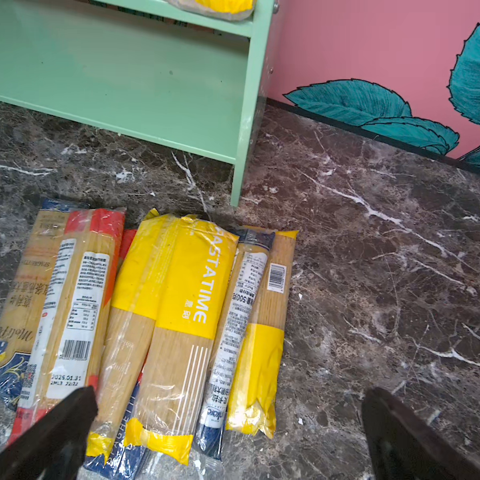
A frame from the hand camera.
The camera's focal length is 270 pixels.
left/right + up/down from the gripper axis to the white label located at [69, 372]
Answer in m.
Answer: left: 0.177 m / down: 0.168 m
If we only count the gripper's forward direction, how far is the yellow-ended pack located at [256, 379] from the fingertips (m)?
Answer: around 0.173 m
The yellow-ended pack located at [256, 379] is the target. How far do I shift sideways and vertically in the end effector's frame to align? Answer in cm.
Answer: right: 3.9 cm / down: 20.5 cm
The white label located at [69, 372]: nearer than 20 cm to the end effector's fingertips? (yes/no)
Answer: no
